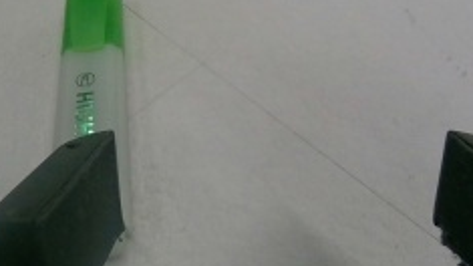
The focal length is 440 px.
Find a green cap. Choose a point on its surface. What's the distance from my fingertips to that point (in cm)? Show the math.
Where the fingertips would meet: pixel (273, 158), depth: about 11.2 cm
Green cap: pixel (93, 7), depth: about 18.4 cm
Ahead = object depth - fingertip depth = 18.4 - 11.2 = 7.2 cm
Right of the fingertips: about -7.0 cm
Down from the fingertips: about -5.9 cm
Distance = sqrt(ahead^2 + right^2 + down^2) = sqrt(7.2^2 + (-7.0)^2 + (-5.9)^2) = 11.6 cm
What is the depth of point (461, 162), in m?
0.087
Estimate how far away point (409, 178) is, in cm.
15.7
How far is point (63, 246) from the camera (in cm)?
7.2
